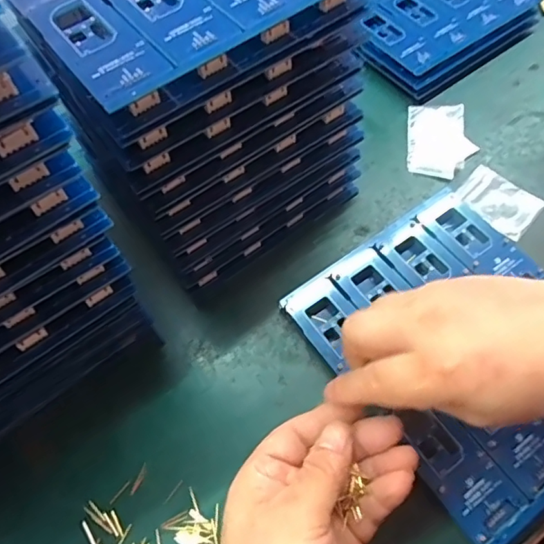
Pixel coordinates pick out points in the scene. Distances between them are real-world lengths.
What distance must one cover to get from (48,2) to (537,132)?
1.265 feet

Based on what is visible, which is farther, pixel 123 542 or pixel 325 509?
pixel 123 542

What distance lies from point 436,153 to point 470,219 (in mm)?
72

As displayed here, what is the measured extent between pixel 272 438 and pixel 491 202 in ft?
0.848

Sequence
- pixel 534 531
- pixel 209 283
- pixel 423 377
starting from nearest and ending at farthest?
pixel 423 377, pixel 534 531, pixel 209 283

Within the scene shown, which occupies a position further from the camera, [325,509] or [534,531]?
[534,531]

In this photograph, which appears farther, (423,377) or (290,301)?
(290,301)

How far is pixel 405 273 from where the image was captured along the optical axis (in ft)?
1.192

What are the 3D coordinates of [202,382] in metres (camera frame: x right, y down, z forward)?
(-0.047, 0.075, 0.350)

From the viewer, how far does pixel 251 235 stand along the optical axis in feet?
1.237

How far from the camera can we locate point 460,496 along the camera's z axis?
0.966 ft

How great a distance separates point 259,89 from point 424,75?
226 millimetres

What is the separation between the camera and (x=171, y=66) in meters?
0.247

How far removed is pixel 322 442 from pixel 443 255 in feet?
0.559

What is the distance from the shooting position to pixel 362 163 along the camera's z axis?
0.441 metres

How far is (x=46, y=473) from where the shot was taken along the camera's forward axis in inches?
12.38

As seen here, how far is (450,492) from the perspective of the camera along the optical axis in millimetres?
295

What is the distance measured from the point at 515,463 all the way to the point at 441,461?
0.141ft

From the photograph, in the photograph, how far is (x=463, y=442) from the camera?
0.307 m

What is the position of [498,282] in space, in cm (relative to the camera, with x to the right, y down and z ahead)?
(11.5, 0.6, 25.9)

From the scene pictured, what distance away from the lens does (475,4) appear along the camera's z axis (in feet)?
1.563

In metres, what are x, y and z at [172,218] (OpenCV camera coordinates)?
(-0.062, -0.033, 0.319)

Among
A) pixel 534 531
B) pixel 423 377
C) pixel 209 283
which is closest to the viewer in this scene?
pixel 423 377
